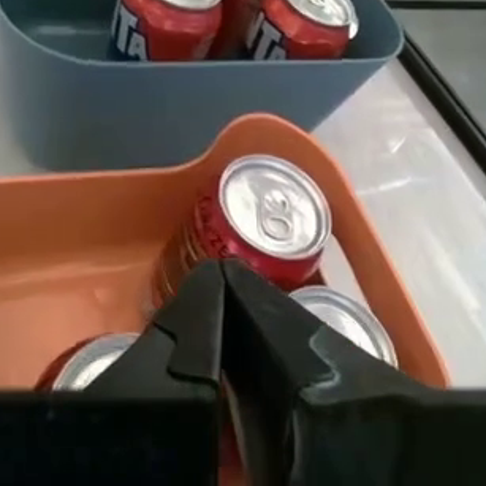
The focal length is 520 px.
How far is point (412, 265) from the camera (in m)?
0.407
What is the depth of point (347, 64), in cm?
32.0
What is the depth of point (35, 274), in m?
0.314
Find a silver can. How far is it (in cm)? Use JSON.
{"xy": [344, 314], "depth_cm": 21.3}
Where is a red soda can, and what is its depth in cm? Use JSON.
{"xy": [168, 13], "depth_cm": 29.8}
